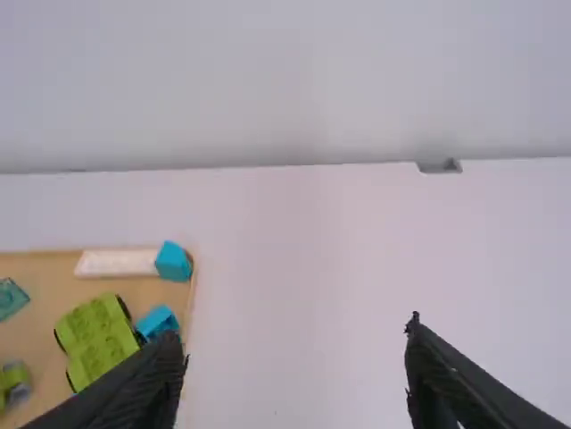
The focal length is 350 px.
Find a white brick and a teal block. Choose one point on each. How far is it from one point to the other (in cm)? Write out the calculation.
White brick: pixel (114, 263), depth ≈ 38.9 cm
Teal block: pixel (174, 261), depth ≈ 37.0 cm
Difference in the image plane ≈ 7.4 cm
Depth difference = 38.9 - 37.0 = 1.9 cm
Distance = √(difference in the image plane² + depth difference²) = √(7.4² + 1.9²) = 7.6 cm
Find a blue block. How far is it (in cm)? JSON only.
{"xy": [158, 323], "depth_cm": 32.1}
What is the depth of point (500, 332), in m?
0.349
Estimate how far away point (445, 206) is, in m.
0.475
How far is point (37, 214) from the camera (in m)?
0.464
